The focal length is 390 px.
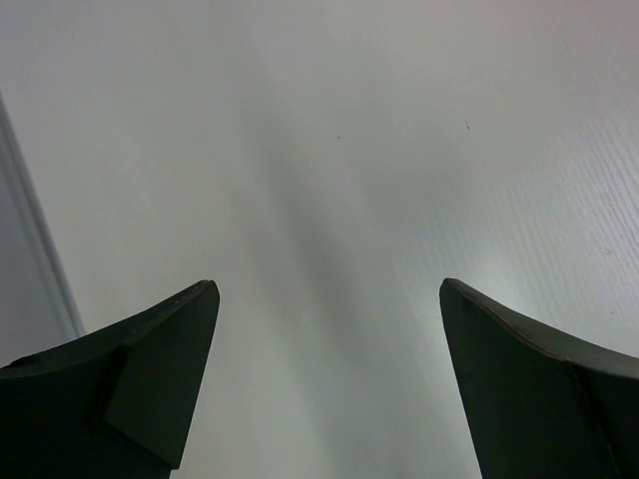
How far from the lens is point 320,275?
0.277 m

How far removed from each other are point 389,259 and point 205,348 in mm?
157

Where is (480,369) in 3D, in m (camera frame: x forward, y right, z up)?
(0.109, 0.044, -0.037)

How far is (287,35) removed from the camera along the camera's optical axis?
0.271m

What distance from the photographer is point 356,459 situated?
0.917 ft

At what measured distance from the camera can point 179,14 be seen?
29.1cm

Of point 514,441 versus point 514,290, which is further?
point 514,290

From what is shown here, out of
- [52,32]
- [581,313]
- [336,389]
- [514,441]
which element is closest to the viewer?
[514,441]

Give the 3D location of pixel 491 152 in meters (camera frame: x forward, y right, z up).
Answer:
(0.244, 0.105, 0.055)

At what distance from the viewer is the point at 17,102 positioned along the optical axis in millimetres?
335

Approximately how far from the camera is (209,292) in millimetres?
141

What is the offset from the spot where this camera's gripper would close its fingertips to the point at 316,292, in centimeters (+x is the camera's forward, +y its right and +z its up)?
(13.0, -0.7, -1.8)

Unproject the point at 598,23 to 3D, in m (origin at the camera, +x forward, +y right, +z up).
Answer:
(0.225, 0.160, 0.127)

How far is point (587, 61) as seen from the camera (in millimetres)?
228

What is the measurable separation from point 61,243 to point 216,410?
0.196 meters

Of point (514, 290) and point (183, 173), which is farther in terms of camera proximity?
point (183, 173)

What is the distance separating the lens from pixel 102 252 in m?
0.324

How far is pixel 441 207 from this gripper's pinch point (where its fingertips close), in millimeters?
135

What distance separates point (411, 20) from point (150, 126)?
207 millimetres

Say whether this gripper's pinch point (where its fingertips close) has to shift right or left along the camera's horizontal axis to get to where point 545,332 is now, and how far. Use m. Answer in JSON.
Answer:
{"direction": "right", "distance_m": 0.051}

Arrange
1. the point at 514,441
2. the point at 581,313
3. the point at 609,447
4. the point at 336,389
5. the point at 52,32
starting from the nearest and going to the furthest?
1. the point at 609,447
2. the point at 514,441
3. the point at 581,313
4. the point at 336,389
5. the point at 52,32

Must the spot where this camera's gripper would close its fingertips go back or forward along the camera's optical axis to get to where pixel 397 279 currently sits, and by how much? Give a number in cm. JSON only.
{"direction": "forward", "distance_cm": 11.5}

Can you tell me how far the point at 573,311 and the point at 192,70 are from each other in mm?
311

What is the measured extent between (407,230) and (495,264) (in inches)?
2.35

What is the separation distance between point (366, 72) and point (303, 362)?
208 millimetres

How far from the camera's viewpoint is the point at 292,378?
0.288 meters
